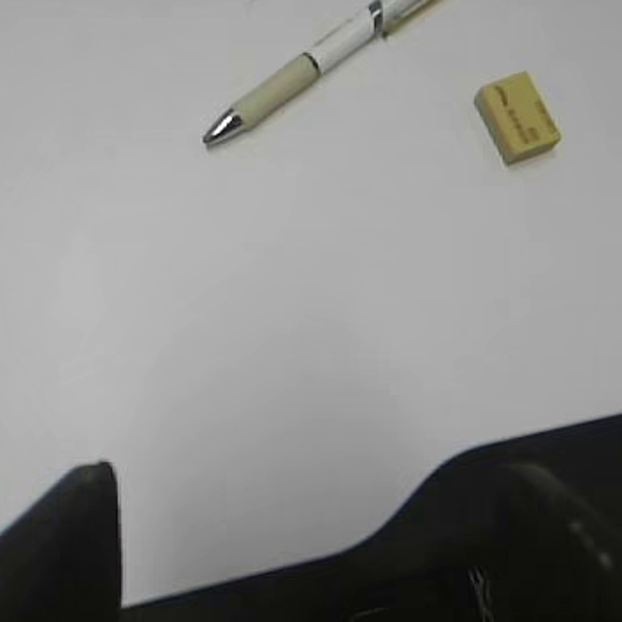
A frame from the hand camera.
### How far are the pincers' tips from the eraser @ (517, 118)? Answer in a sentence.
From the end effector fingertips to the eraser @ (517, 118) it is 0.261 metres.

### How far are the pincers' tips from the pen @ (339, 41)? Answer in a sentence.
From the end effector fingertips to the pen @ (339, 41) it is 0.267 metres.

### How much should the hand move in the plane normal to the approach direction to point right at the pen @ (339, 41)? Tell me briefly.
The gripper should go 0.018 metres right and 0.046 metres up.

